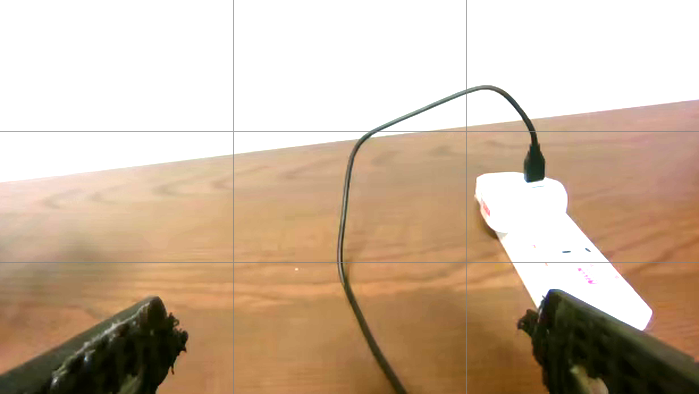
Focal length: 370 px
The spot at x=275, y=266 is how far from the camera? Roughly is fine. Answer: about 373 millimetres
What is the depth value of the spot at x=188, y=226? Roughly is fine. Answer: about 464 millimetres
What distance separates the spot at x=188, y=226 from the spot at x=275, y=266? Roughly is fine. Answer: about 161 millimetres
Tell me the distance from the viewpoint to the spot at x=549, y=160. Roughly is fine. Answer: about 462 millimetres
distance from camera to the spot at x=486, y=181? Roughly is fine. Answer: about 366 millimetres
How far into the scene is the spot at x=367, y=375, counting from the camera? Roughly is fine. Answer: about 260 millimetres
